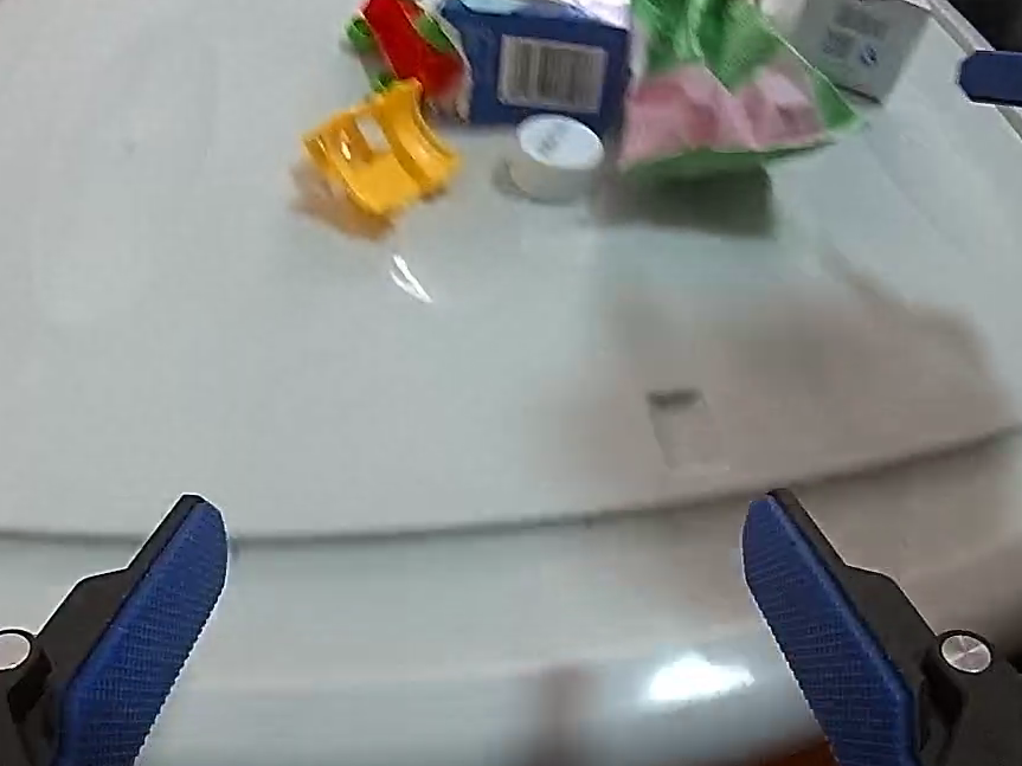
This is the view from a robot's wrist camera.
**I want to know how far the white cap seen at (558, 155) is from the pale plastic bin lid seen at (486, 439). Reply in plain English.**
Looks like 10.6cm.

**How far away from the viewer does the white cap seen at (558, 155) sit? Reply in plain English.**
24.8cm from the camera.

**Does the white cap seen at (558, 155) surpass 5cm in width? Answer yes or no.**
No.

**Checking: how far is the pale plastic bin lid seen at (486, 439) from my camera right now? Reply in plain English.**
Somewhere near 19.6cm.

